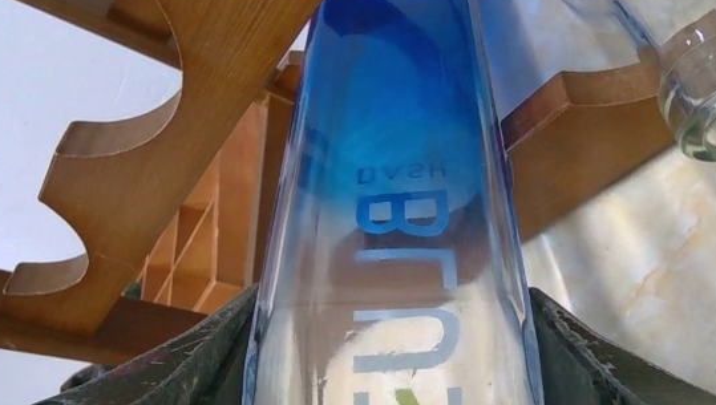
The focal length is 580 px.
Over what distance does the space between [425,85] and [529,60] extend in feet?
0.369

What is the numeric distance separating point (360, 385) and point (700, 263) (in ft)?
0.356

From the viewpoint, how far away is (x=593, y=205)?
19.1 centimetres

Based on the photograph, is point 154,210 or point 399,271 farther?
point 154,210

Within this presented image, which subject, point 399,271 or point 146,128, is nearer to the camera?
point 399,271

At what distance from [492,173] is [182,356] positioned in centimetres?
8.0

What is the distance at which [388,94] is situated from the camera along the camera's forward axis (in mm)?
153

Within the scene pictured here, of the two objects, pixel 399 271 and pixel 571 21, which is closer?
pixel 399 271

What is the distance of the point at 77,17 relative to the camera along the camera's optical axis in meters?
0.363

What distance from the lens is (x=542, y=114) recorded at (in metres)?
0.164

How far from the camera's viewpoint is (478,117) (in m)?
0.147

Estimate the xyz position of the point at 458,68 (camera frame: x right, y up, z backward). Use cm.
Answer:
(2.8, 3.7, -15.8)

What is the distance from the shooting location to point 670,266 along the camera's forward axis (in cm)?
15.9

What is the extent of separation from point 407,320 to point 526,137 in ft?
0.265

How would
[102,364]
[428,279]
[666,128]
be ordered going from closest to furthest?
[428,279], [666,128], [102,364]

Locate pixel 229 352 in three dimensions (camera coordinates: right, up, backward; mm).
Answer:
(-23, -27, -106)

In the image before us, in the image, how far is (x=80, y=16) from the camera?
1.187 ft

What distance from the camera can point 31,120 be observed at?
22.48 inches

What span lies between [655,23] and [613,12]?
1.7 centimetres

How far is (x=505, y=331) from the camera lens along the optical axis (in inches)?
4.32

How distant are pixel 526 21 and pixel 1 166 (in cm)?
54.4

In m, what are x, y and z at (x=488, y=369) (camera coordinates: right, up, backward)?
(0.024, -0.031, -0.104)

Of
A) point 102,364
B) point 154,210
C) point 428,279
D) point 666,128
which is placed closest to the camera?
point 428,279
